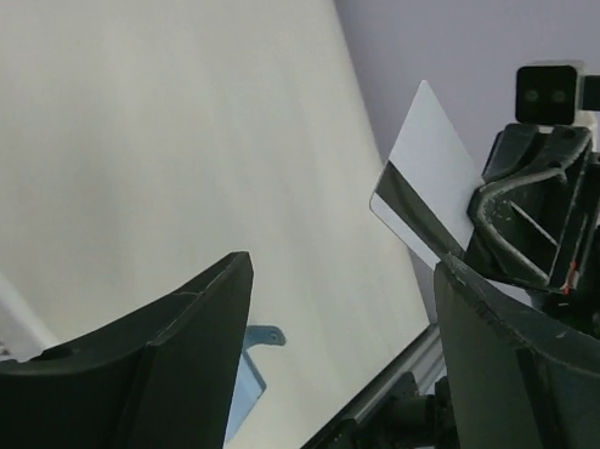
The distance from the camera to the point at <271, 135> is 0.60 m.
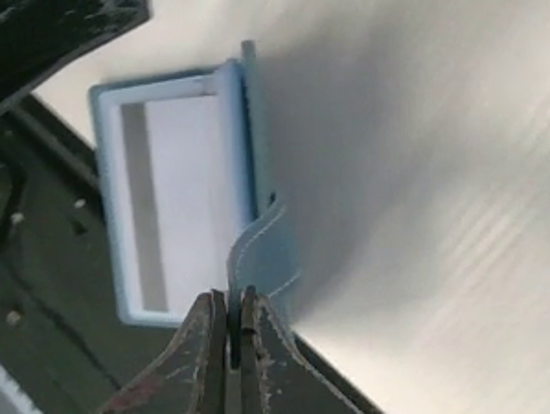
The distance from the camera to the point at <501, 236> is 0.23 m.
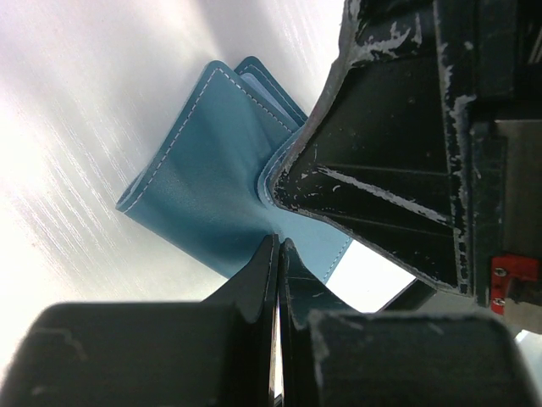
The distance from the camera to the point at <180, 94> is 0.13 m.
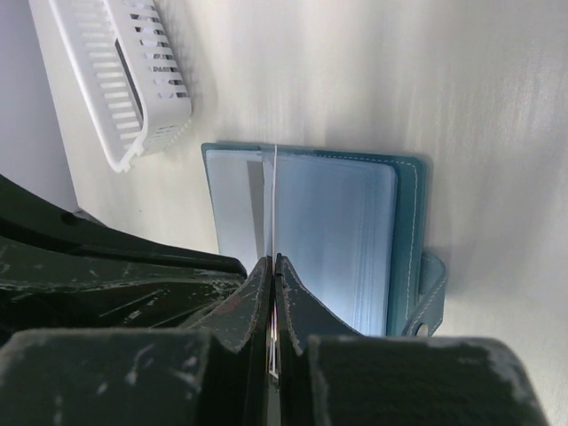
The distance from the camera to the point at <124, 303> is 0.15 m.
